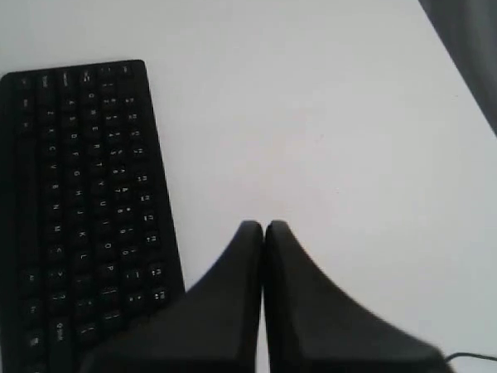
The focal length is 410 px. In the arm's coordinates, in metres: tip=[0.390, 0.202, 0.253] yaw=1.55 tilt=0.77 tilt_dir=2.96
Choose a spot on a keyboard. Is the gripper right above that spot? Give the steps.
Keyboard: at (87, 263)
Spot straight below the gripper: (208, 311)
Offset right in the picture ≈ -0.102 m
Offset up in the picture ≈ 0.035 m
Picture right, in the arm's axes = (cos(yaw), sin(yaw)) = (cos(1.55), sin(1.55)) = (0.021, 1.000)
Picture up, in the arm's axes = (-sin(yaw), cos(yaw)) = (-1.000, 0.021)
Move = offset right * picture right + offset up * picture up = -0.102 * (0.021, 1.000) + 0.035 * (-1.000, 0.021) = (-0.037, -0.101) m
Target = tip + move = (0.390, 0.202) + (-0.037, -0.101) = (0.353, 0.101) m
Length of the move = sqrt((-0.037)^2 + (-0.101)^2) = 0.108 m
Lined up (within 0.02 m)? 0.108 >= 0.02, so no
